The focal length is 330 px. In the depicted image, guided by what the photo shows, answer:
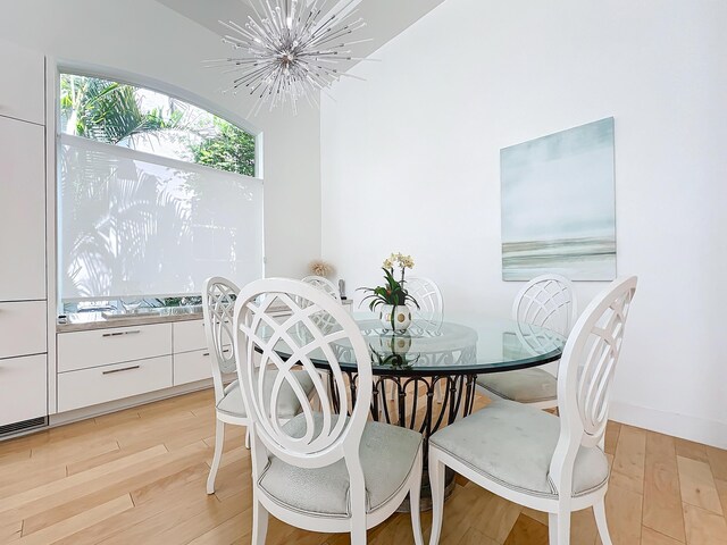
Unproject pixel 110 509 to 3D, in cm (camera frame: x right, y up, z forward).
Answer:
(-107, -100, 140)

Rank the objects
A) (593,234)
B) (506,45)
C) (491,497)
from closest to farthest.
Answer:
(491,497)
(593,234)
(506,45)

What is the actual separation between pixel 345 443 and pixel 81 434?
2195 mm

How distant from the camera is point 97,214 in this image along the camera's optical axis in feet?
8.56

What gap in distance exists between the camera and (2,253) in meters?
1.93

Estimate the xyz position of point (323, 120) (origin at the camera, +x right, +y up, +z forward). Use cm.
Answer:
(-53, 201, 438)

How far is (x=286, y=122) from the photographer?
13.1ft

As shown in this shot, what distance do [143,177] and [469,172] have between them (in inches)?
111

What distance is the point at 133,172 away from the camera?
9.21 feet

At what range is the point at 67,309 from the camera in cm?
255

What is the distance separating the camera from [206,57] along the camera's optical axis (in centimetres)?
324

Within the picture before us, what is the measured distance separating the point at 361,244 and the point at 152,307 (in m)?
2.18

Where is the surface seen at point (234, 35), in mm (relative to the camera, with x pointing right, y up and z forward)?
(-1355, 2489, 3477)

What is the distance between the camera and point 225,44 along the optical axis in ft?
11.1

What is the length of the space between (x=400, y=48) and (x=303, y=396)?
12.2 feet

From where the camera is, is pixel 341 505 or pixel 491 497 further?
pixel 491 497

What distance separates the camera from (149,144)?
9.63 ft

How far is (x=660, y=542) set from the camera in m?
1.19

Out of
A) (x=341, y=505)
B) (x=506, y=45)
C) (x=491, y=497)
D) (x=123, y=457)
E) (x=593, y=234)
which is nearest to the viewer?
(x=341, y=505)

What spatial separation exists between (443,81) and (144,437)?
11.9ft

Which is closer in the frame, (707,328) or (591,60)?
(707,328)

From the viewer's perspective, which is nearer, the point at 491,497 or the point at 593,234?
the point at 491,497

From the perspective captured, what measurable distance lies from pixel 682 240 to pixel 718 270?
0.74ft
